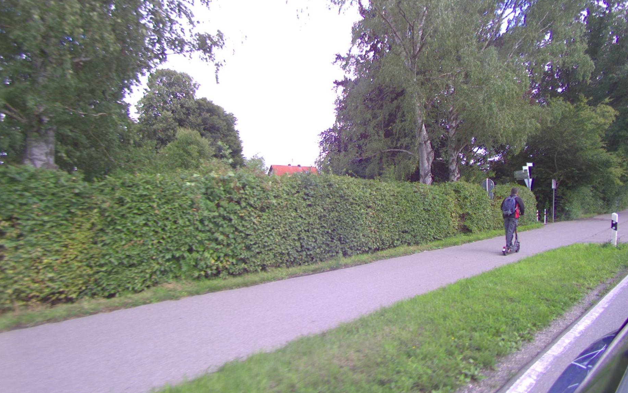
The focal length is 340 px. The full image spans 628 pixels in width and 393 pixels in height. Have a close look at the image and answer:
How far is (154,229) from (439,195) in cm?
1035

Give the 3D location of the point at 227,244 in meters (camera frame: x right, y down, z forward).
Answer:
(-1.92, 1.02, 7.51)

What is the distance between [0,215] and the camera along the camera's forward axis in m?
5.05

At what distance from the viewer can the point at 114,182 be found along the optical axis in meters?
6.37

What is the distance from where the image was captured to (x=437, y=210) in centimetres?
1307

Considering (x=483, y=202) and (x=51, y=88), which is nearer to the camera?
(x=51, y=88)

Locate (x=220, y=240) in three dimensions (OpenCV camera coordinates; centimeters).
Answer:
(-201, 90, 729)

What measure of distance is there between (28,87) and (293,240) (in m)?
5.91

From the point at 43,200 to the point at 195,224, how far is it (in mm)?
2519

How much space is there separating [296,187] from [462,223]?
30.2 feet

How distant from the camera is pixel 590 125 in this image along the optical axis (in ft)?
72.6

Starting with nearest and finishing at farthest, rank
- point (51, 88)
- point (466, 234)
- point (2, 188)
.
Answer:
point (2, 188) < point (51, 88) < point (466, 234)

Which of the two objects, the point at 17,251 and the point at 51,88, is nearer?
the point at 17,251

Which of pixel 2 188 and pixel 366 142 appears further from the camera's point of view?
pixel 366 142

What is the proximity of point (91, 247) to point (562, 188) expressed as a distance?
29.3 m

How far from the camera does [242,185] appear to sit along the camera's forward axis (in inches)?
310

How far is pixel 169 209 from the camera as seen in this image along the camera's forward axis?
6.63 meters

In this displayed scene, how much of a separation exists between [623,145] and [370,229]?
31881 mm

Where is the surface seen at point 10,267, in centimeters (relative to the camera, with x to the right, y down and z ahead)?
(-454, 102, 504)

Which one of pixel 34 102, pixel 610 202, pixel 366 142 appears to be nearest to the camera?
pixel 34 102

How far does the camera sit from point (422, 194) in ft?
42.1

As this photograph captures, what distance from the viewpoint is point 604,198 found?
107 ft

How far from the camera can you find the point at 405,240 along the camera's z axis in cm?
1183
